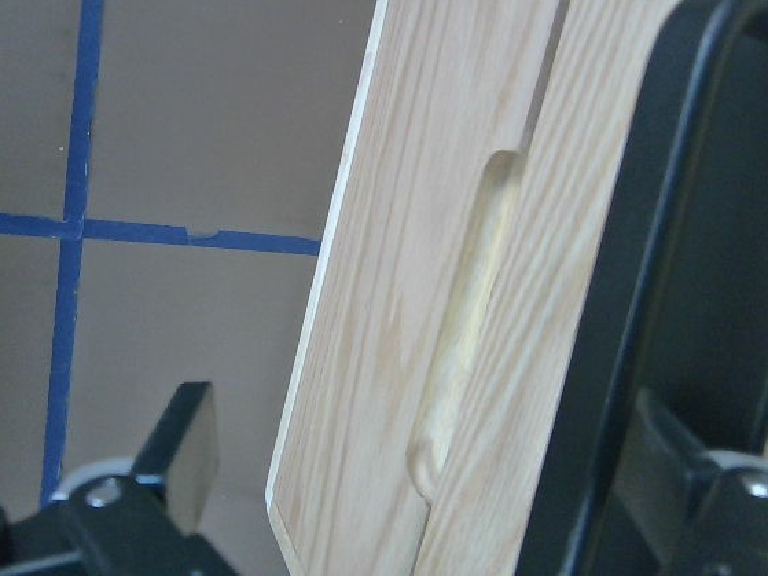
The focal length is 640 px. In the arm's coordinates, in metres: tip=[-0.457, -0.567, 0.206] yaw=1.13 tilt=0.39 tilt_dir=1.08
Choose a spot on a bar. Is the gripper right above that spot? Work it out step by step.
Bar: at (651, 259)
Where the gripper would land: (244, 239)
Offset right in the picture ≈ 0.029 m
Offset up in the picture ≈ 0.044 m (measured parallel to the ground, though from here the point appears below the landing spot)
Picture right, in the arm's axes = (cos(yaw), sin(yaw)) = (cos(1.13), sin(1.13)) = (0.427, 0.904)
Picture up, in the arm's axes = (-sin(yaw), cos(yaw)) = (-0.904, 0.427)
Move = offset right × picture right + offset up × picture up = 0.029 × (0.427, 0.904) + 0.044 × (-0.904, 0.427) = (-0.027, 0.045) m
Target = tip + move = (-0.457, -0.567) + (-0.027, 0.045) = (-0.484, -0.522) m
Length of the move = √((-0.027)² + 0.045²) = 0.052 m
Lined up (within 0.02 m)? 0.052 ≥ 0.02, so no
